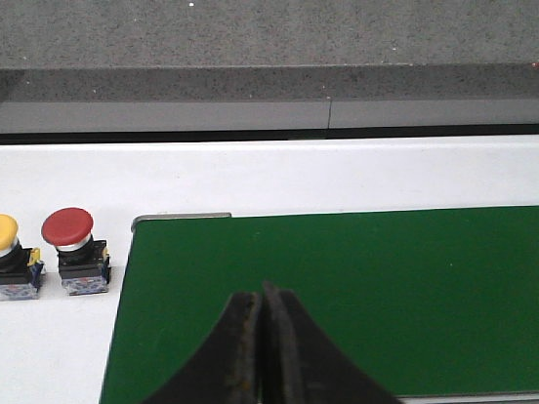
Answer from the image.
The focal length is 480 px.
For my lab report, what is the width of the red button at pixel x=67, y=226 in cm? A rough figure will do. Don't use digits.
Four centimetres.
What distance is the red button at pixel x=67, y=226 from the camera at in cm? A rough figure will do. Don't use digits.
Thirty-seven centimetres.
